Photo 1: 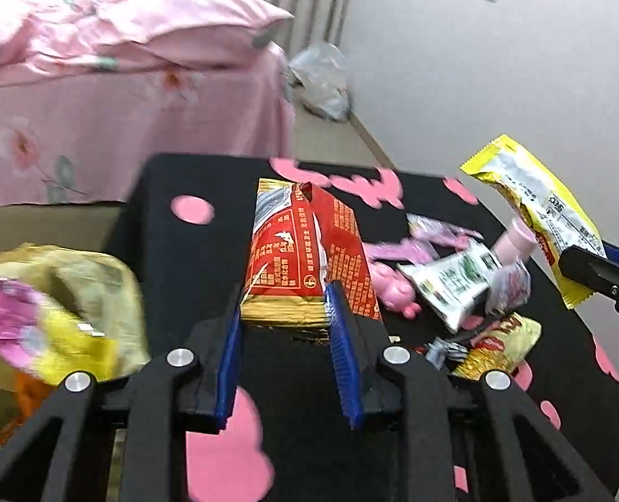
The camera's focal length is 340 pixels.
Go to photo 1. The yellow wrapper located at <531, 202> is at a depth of 17.2 centimeters.
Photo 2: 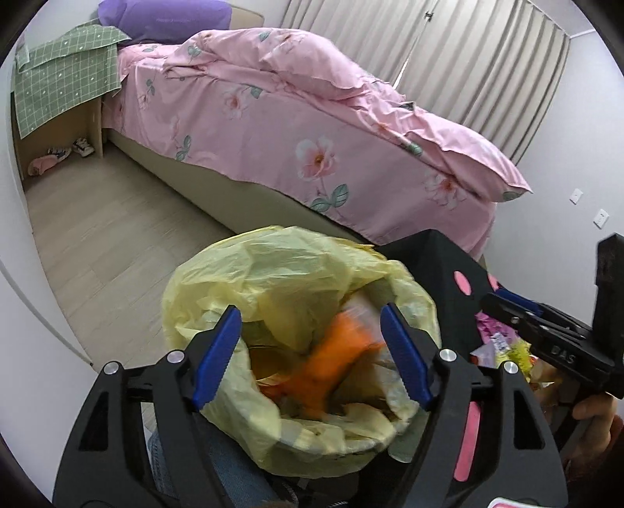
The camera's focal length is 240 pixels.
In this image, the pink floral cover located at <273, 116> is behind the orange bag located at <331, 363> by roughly 35.4 centimeters.
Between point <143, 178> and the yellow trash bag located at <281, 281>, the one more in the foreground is the yellow trash bag located at <281, 281>.
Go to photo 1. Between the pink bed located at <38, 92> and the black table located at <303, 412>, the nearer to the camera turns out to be the black table.
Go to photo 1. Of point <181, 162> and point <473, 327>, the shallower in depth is point <473, 327>.
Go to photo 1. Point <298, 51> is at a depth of 203.9 centimeters.
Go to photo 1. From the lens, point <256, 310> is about 10.0 centimeters away.
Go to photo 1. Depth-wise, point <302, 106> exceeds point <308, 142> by 32.0 centimeters.
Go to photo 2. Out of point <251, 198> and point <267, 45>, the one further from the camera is point <251, 198>.
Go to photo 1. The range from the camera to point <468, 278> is 32.9 centimeters.
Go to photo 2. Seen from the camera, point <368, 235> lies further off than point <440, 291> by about 34.4 centimeters.
